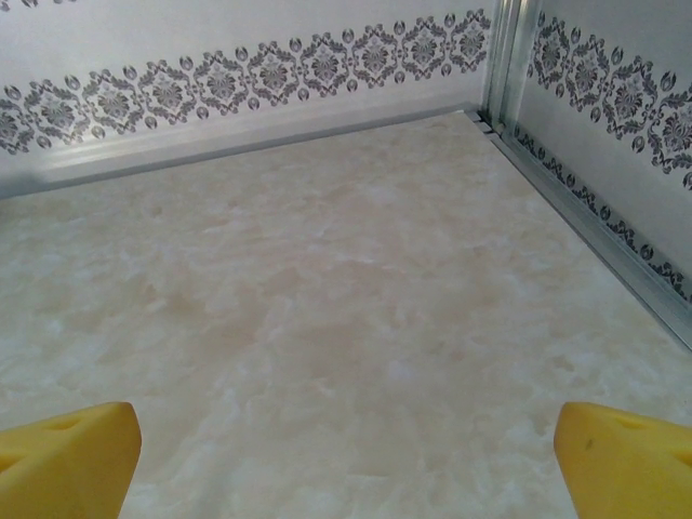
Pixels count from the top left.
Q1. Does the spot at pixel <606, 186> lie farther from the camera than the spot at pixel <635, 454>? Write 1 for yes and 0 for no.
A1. 1

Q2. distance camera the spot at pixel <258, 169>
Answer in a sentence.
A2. Relative to the camera, the spot at pixel <258, 169> sits at a depth of 47.5 cm.

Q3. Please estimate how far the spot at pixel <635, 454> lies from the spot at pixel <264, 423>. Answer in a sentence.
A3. The segment joining the spot at pixel <635, 454> and the spot at pixel <264, 423> has a length of 23.3 cm.

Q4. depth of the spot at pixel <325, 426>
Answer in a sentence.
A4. Looking through the camera, the spot at pixel <325, 426> is about 26.4 cm away.

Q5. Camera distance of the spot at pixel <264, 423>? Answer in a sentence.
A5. Seen from the camera, the spot at pixel <264, 423> lies at a depth of 26.9 cm.

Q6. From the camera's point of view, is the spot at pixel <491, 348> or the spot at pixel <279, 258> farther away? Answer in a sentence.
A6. Given the spot at pixel <279, 258> and the spot at pixel <491, 348>, the farther one from the lens is the spot at pixel <279, 258>.

